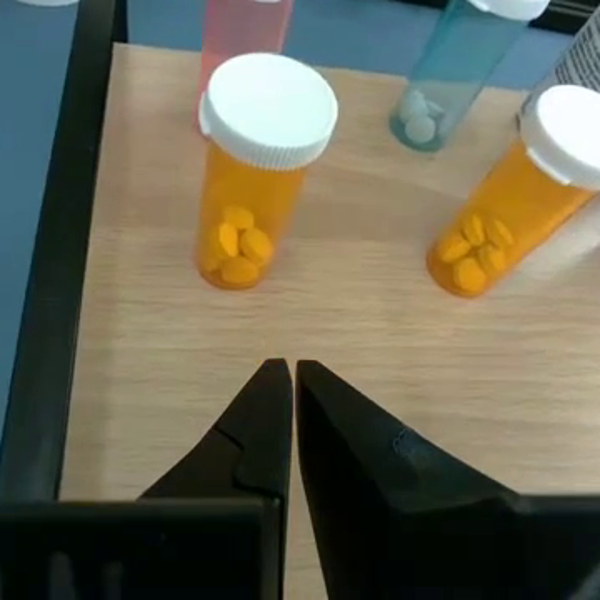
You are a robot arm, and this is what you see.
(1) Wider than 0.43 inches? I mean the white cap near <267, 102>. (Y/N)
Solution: Y
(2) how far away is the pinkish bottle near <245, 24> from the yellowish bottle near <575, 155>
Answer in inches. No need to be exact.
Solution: 3
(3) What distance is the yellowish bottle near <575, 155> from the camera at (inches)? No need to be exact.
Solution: 5
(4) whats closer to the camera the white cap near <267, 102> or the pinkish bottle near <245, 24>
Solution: white cap
